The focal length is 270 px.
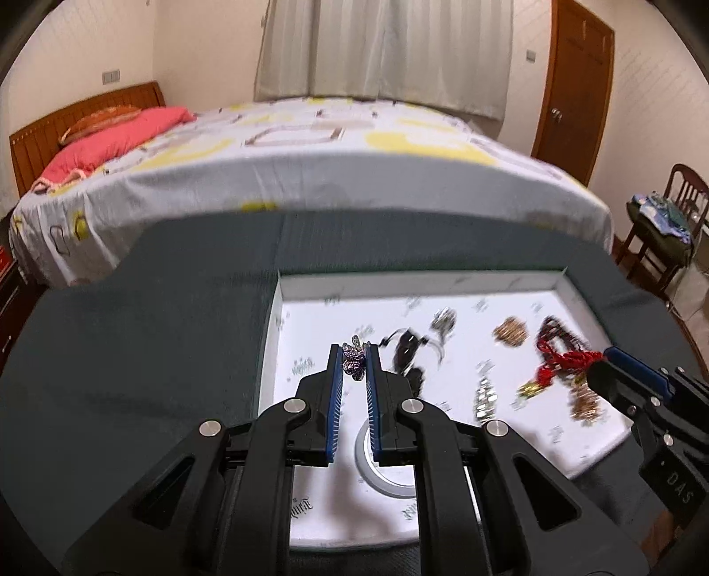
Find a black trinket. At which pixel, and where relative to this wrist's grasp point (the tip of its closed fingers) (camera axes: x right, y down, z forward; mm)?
[408,350], offset (42, 16, 76)

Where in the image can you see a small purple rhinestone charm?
[355,362]

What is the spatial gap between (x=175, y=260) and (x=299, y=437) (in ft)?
1.118

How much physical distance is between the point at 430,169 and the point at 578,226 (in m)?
0.398

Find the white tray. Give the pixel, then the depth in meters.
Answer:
(306,288), 0.247 meters

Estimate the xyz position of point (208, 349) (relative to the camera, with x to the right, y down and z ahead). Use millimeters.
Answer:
(-127, 55, 208)

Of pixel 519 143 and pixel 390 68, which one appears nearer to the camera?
pixel 390 68

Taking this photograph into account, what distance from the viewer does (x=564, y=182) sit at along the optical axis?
47.1 cm

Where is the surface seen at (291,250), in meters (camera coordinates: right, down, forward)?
(-0.083, -0.047, 0.349)

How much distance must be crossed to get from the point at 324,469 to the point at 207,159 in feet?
1.745

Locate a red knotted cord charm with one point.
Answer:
(561,361)

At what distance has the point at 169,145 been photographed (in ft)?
2.072

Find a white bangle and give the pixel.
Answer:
(386, 481)

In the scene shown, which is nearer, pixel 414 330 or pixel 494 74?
pixel 414 330

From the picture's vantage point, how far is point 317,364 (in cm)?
20.6

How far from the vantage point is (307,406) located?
0.255 feet

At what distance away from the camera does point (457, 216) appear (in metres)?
0.443

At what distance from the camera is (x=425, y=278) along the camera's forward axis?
0.831ft

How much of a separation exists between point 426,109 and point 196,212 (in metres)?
1.542

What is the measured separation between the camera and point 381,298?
0.857ft

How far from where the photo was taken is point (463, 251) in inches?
14.31
